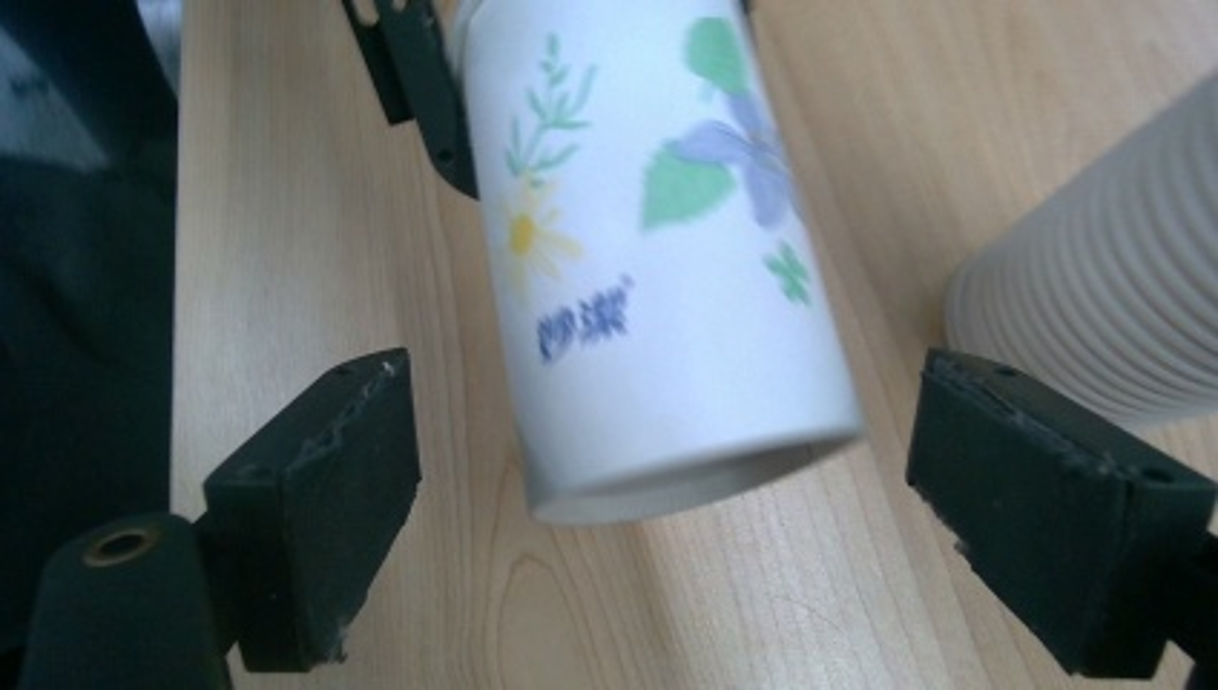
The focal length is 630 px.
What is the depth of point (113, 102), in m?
0.41
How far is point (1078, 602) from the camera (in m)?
0.07
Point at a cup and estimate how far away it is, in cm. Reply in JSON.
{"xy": [662, 260], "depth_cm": 8.6}
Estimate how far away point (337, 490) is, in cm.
7.2
